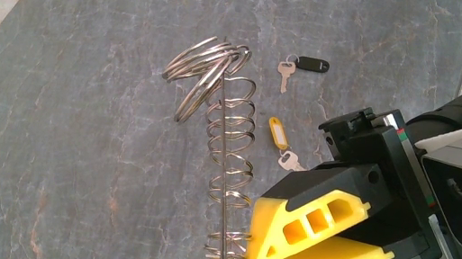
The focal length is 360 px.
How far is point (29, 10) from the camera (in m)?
0.60
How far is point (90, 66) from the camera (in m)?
0.55
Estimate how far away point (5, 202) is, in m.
0.48
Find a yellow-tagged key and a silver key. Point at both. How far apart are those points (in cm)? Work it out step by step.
Yellow-tagged key: at (277, 131), depth ≈ 47.6 cm
Silver key: at (285, 68), depth ≈ 51.8 cm
Gap in the image plane ≈ 9.9 cm
Depth gap = 51.8 - 47.6 = 4.2 cm
Distance = sqrt(gap in the image plane^2 + depth gap^2) = sqrt(9.9^2 + 4.2^2) = 10.8 cm
